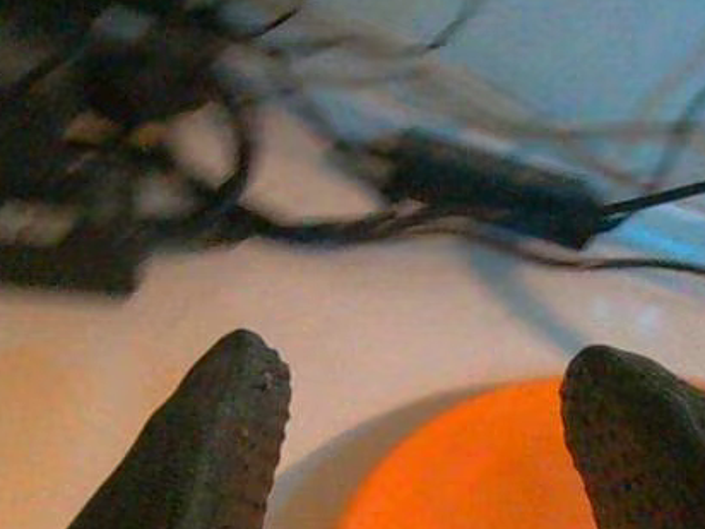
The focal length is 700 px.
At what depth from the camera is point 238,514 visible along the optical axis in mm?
73

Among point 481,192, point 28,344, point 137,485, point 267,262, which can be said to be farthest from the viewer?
point 481,192

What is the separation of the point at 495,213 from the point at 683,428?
1.153 feet

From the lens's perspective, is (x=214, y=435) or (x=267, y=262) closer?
(x=214, y=435)

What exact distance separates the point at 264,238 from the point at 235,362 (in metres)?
0.262

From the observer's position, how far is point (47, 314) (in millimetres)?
255

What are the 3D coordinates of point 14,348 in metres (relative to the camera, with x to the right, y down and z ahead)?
(-0.115, 0.029, 0.234)

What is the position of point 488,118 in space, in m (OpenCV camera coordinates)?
(0.088, -0.093, 0.459)

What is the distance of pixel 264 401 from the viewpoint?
8.6 cm

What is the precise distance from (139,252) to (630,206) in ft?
0.973

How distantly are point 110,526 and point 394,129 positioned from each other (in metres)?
0.420

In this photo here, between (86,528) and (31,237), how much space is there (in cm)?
21.7

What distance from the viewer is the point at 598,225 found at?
16.43 inches

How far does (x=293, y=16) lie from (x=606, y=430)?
1.416 ft

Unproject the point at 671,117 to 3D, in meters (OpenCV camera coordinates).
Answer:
(0.198, -0.090, 0.434)

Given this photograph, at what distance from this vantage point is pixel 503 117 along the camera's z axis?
45.6cm

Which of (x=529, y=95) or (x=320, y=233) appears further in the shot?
(x=529, y=95)

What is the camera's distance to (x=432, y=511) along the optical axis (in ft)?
0.638

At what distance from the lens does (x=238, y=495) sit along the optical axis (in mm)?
73

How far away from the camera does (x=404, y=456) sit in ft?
0.675

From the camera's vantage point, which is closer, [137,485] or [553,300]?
[137,485]

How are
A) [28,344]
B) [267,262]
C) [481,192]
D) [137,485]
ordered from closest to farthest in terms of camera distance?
[137,485] < [28,344] < [267,262] < [481,192]

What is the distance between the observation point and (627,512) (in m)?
0.079
